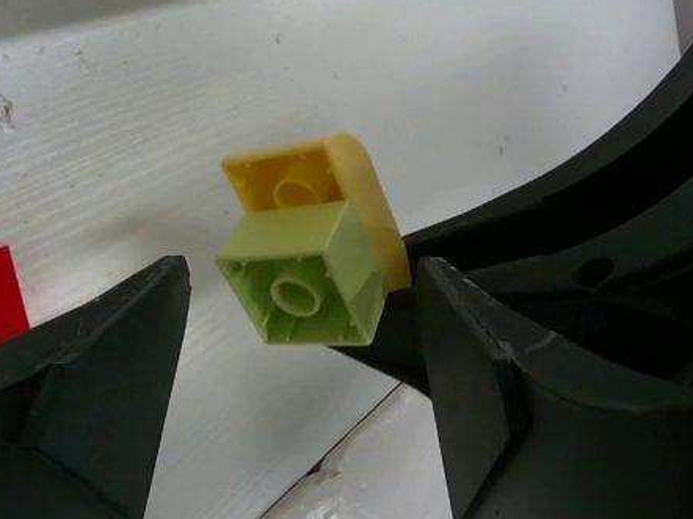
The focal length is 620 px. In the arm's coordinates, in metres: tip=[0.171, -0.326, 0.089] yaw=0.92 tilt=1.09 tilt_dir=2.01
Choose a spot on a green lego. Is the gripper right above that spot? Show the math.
Green lego: at (300, 275)
Spot straight below the gripper: (310, 270)
Error right in the picture: about -0.003 m
Error up in the picture: about -0.001 m
Picture right, in the arm's axes = (cos(yaw), sin(yaw)) = (cos(0.92), sin(0.92)) = (0.606, 0.796)
Picture up, in the arm's axes = (-sin(yaw), cos(yaw)) = (-0.796, 0.606)
Move = error right * picture right + error up * picture up = -0.003 * (0.606, 0.796) + (-0.001) * (-0.796, 0.606) = (-0.001, -0.003) m
Goal = tip + move = (0.171, -0.326) + (-0.001, -0.003) = (0.170, -0.329) m
Distance to move = sqrt((-0.001)^2 + (-0.003)^2) = 0.003 m
Lined up (within 0.02 m)? 0.003 < 0.02, so yes
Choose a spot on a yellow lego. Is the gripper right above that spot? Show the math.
Yellow lego: at (308, 176)
Spot straight below the gripper: (310, 270)
Error right in the picture: about 0.000 m
Error up in the picture: about 0.023 m
Picture right, in the arm's axes = (cos(yaw), sin(yaw)) = (cos(0.92), sin(0.92)) = (0.606, 0.796)
Picture up, in the arm's axes = (-sin(yaw), cos(yaw)) = (-0.796, 0.606)
Move = error right * picture right + error up * picture up = 0.000 * (0.606, 0.796) + 0.023 * (-0.796, 0.606) = (-0.018, 0.014) m
Goal = tip + move = (0.171, -0.326) + (-0.018, 0.014) = (0.153, -0.312) m
Distance to move = sqrt((-0.018)^2 + 0.014^2) = 0.023 m
Lined up (within 0.02 m)? 0.023 >= 0.02, so no
